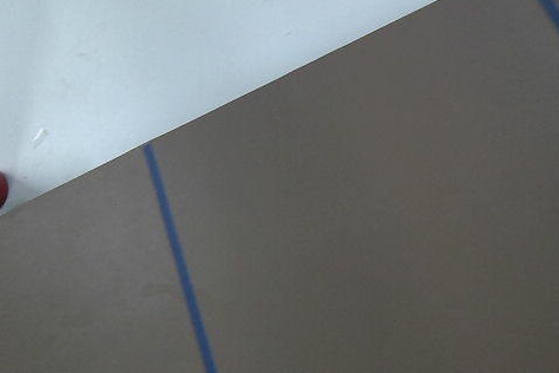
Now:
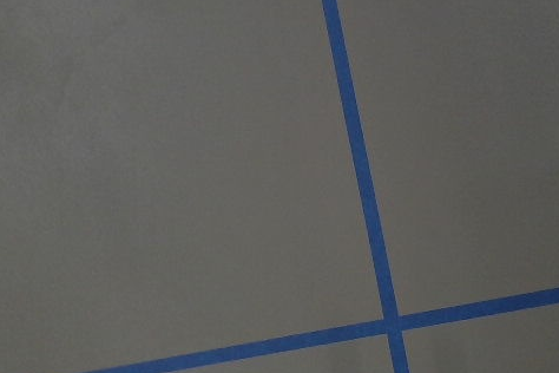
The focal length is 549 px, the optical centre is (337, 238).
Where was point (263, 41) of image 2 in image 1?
[144, 354]
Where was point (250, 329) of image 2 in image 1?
out of view
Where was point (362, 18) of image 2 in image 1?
[208, 323]
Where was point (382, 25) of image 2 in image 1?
[222, 325]
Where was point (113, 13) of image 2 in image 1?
[47, 353]
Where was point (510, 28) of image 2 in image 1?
[311, 309]
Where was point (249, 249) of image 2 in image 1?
out of view
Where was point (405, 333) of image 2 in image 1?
out of view
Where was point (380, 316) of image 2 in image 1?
out of view
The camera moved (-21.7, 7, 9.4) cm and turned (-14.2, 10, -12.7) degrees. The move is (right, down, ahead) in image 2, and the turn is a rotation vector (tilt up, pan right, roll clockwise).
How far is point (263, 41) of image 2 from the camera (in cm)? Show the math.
Same point in image 1: (144, 354)
Lens distortion: small
Without the rotation = (144, 354) rotated by (14.2, -10, 12.7) degrees = (24, 161)
Disparity in x = 24 - 263 = -239 px
Pixels from centre = 24 - 337 = -313 px
Depth = (focal length * move right - pixels from centre * move ahead) / disparity = (549 * (-21.7) - (-313) * 9.4) / (-239) = (-11913.3 - (-2942.2)) / (-239) = -8971.1 / (-239) = 37.5 cm
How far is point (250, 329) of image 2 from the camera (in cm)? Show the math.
Same point in image 1: out of view, so can't triangulate
Depth by eye ~ 37.0 cm
